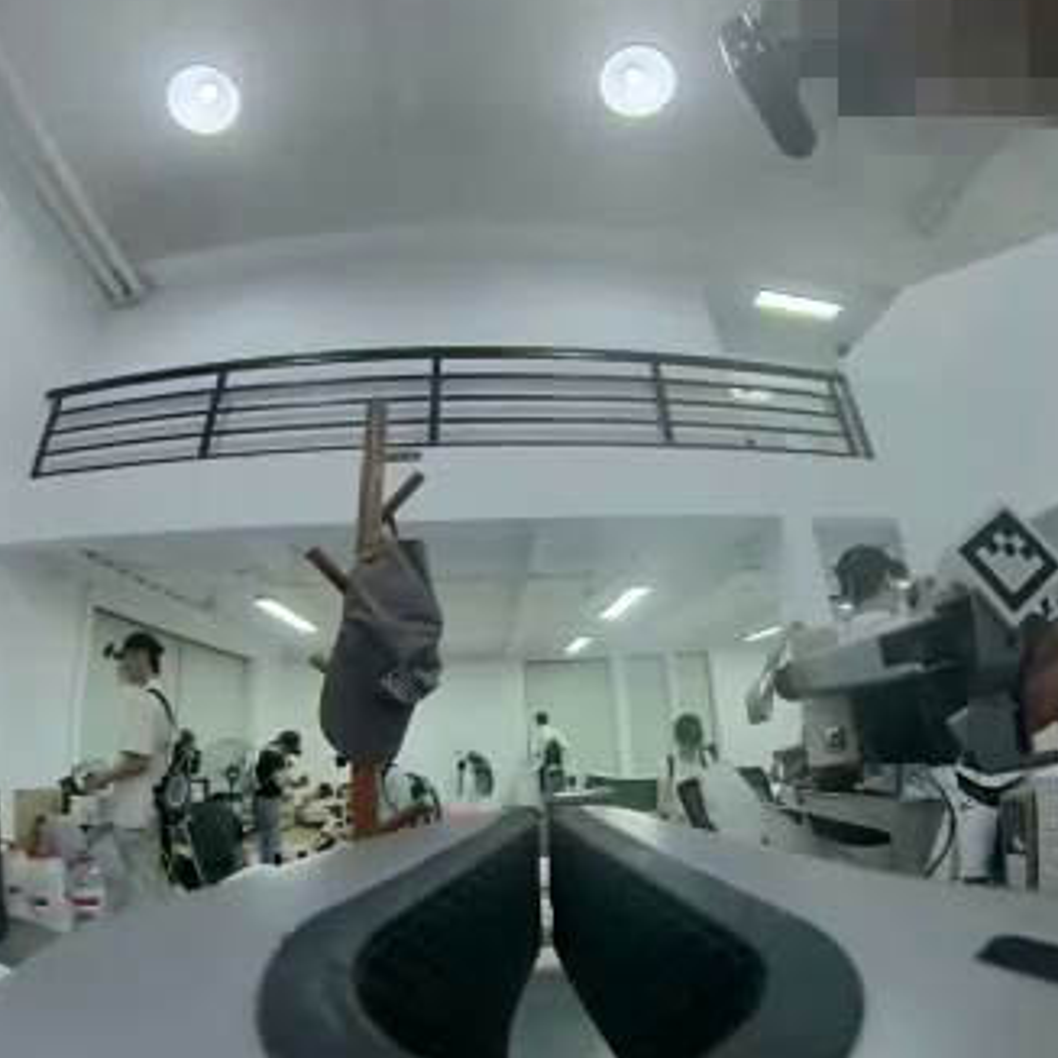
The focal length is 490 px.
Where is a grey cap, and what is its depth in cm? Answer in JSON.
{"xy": [383, 658], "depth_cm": 49.8}
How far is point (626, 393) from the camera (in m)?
3.119
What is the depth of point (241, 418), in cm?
279.0
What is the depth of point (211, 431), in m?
2.707
